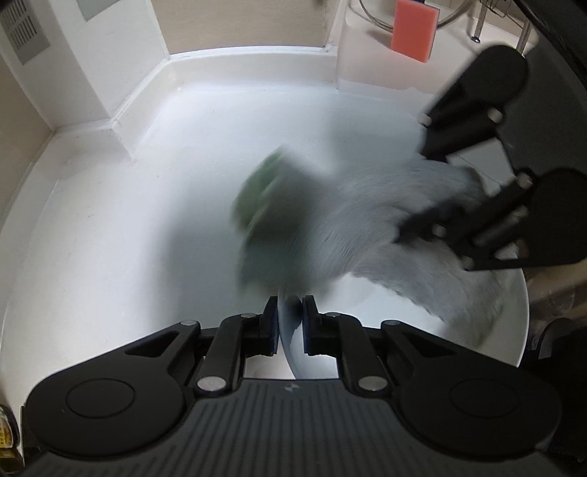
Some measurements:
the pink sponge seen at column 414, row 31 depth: 12.6 in
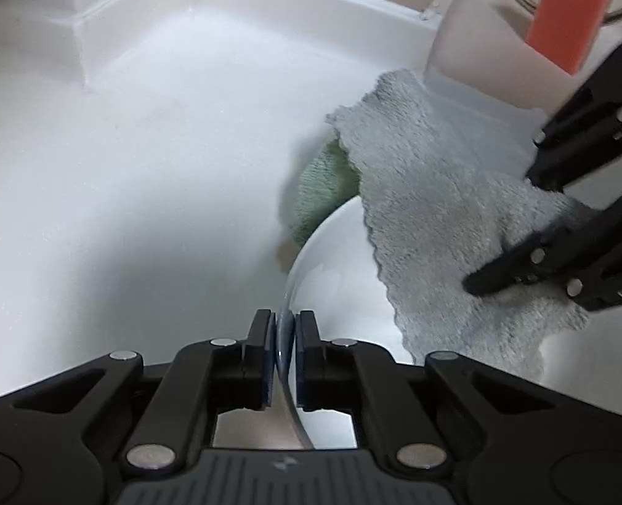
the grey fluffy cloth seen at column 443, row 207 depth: 7.6 in
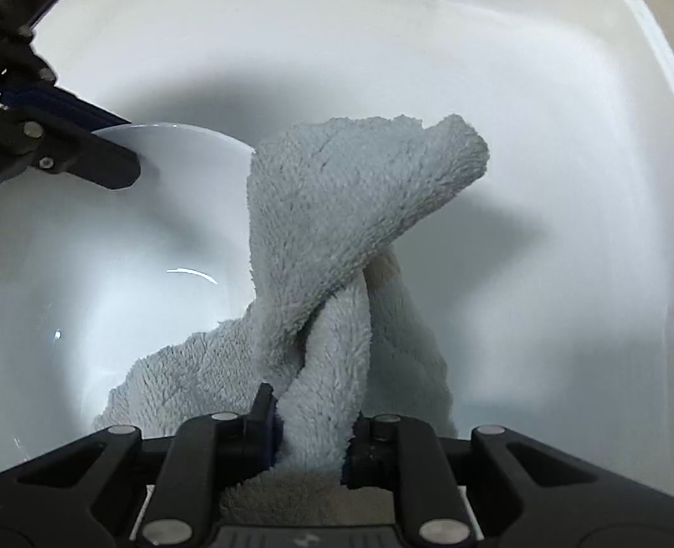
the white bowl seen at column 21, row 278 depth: 6.1 in
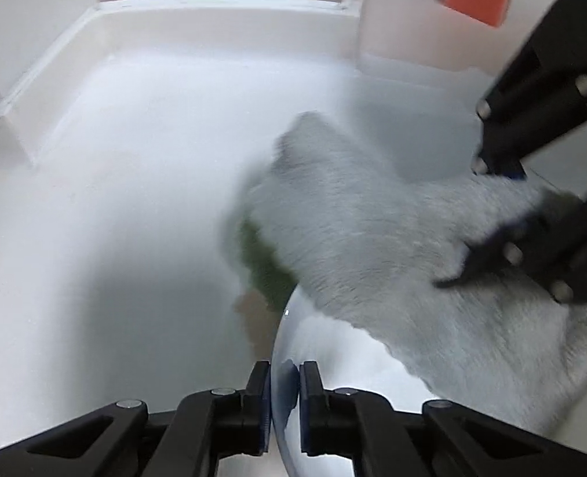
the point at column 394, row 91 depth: 13.2 in
